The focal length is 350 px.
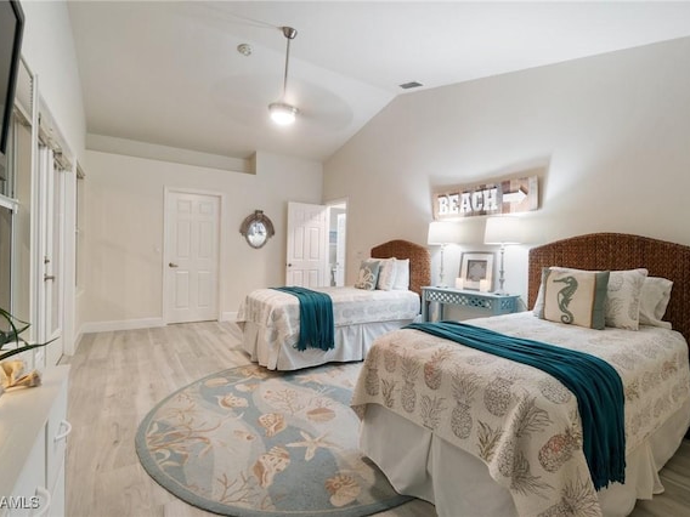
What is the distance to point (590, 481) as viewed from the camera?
1.22 metres

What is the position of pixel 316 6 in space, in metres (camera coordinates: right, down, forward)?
(-0.23, -2.02, 2.83)

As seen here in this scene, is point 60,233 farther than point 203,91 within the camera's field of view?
No

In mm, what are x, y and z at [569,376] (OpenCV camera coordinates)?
(904, 478, 1424)

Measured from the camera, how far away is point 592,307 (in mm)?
2377

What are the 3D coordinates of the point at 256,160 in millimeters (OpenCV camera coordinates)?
(-1469, -1628, 5854)

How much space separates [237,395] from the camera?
9.49ft

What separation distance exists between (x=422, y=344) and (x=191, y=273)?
457 cm

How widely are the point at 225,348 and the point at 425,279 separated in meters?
2.55

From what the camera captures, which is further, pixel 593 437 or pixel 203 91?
pixel 203 91

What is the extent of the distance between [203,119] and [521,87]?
13.0 ft

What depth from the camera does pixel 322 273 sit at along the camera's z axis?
21.0 feet

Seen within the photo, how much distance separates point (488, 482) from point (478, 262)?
2699mm

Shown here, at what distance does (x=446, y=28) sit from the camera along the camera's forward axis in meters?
2.84

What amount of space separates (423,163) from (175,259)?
3864 mm

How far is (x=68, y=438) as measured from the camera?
7.23ft

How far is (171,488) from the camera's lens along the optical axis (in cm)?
178

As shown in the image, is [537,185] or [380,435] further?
[537,185]

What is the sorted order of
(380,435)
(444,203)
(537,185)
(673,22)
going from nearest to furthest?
(380,435), (673,22), (537,185), (444,203)

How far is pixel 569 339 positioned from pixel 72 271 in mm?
4628

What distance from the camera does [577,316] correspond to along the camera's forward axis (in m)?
2.42

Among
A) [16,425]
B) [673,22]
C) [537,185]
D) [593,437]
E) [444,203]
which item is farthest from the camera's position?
[444,203]

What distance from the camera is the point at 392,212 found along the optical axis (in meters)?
4.89
